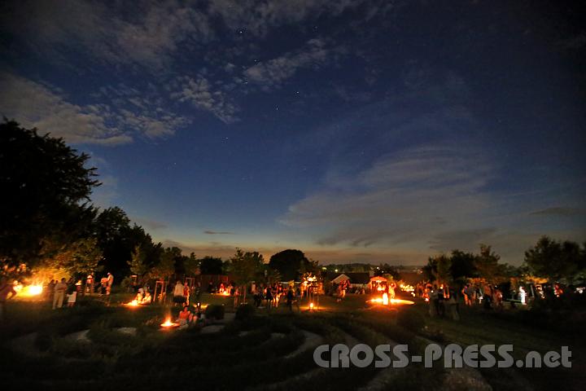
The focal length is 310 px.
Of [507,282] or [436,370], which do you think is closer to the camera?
[436,370]

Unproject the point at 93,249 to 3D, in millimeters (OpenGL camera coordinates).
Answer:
(-20425, -5533, -31891)

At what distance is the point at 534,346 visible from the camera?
15.2 metres

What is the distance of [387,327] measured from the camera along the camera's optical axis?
16.6 metres

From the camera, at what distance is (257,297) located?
28734 mm

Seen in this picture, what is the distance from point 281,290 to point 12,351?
3093cm

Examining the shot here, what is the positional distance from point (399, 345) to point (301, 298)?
2766 cm

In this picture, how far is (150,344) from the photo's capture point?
1268 cm

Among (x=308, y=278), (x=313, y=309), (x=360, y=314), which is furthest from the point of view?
(x=308, y=278)

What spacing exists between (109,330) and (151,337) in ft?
8.94

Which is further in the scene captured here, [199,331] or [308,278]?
[308,278]

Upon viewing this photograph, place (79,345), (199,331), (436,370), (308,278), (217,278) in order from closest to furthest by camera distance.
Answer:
(436,370) < (79,345) < (199,331) < (308,278) < (217,278)

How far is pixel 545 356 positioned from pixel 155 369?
1569cm

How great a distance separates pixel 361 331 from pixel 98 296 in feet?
94.7

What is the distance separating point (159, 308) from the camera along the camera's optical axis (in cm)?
2420

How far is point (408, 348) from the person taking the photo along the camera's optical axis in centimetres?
1309

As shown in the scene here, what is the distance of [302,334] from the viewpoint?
15.2 m

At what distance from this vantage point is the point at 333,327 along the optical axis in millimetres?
16797

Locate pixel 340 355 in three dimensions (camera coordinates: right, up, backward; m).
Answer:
(1.72, -5.77, -11.25)

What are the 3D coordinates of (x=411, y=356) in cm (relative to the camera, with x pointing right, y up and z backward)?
(457, -621, -1205)

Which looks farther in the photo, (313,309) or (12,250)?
(313,309)

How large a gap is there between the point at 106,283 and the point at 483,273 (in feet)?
143

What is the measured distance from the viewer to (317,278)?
149 feet
